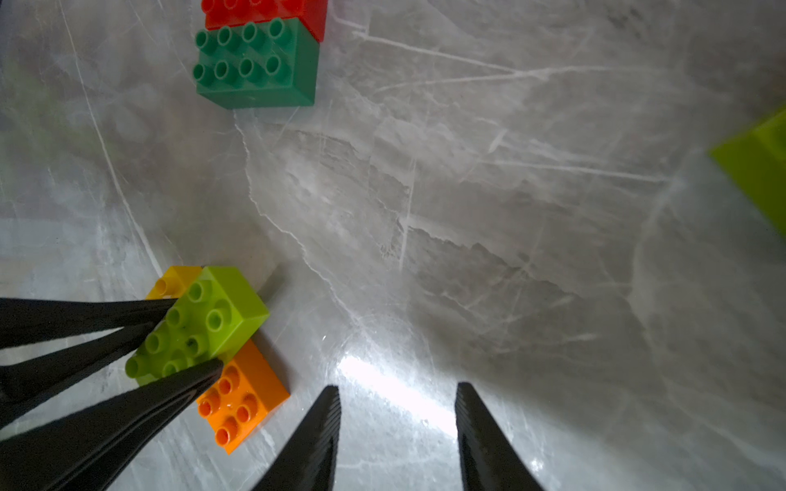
| the dark green brick span | 67 millimeters |
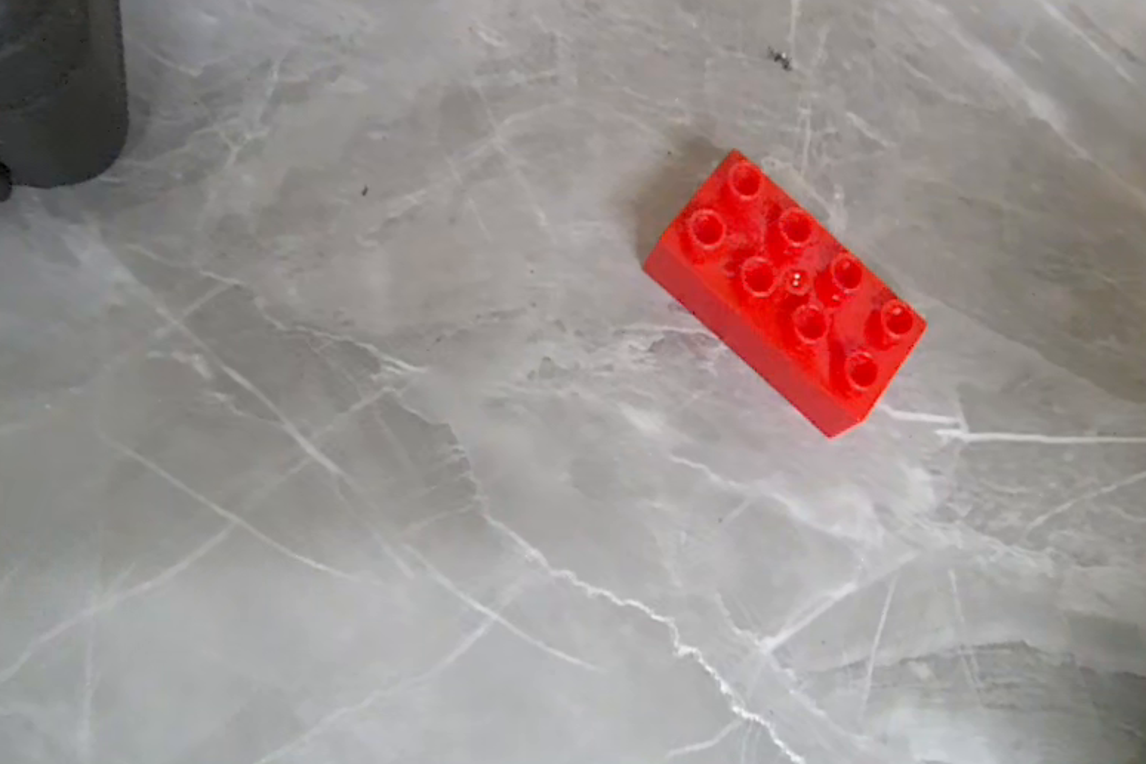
| the loose red brick span | 62 millimeters |
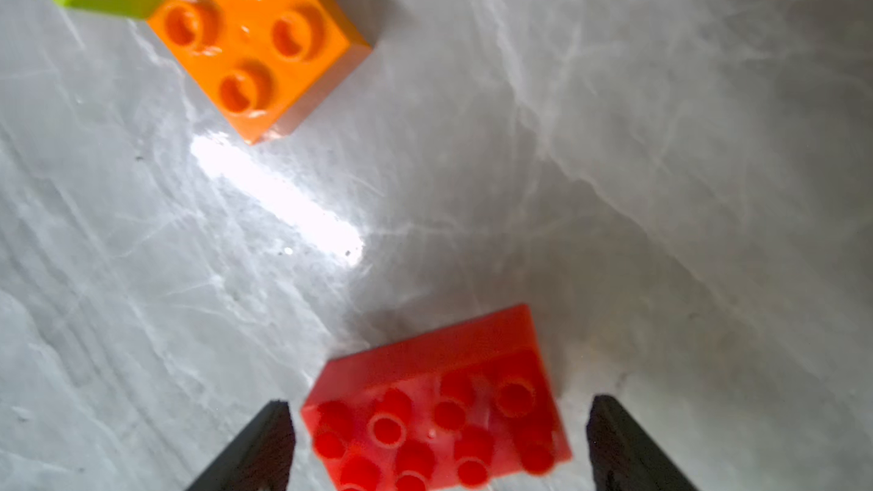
| the red brick span | 59 millimeters |
